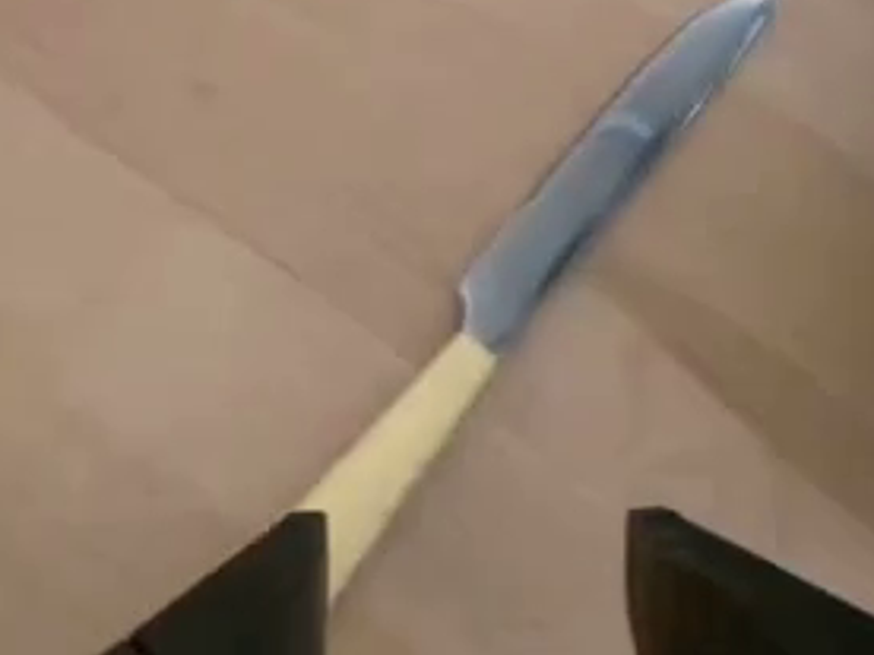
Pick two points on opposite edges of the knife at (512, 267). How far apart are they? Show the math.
True span ≈ 1.5 cm
Opposite edges: (486, 248), (547, 294)
Span in the image = √((547 − 486)² + (294 − 248)²) = 76 px
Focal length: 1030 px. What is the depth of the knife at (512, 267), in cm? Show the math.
Distance from the camera = focal length × true span / span in the image = 1030 × 1.5 / 76 = 20.3 cm
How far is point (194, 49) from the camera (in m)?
0.207
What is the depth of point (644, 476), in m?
0.204
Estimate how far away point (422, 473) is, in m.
0.199
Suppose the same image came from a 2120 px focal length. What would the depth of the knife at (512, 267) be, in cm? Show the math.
Distance from the camera = focal length × true span / span in the image = 2120 × 1.5 / 76 = 41.8 cm
